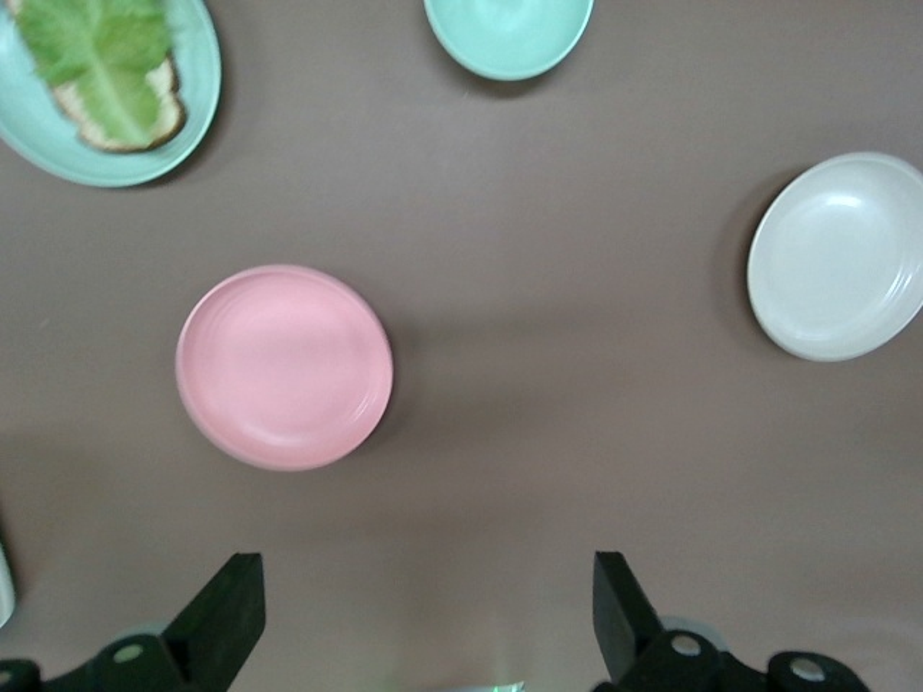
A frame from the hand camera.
| gripper line-up move for the pink plate at (284, 366) | 0.167 meters left, 0.014 meters up |
| the pink plate at (284, 366) distance from lens | 0.545 meters |
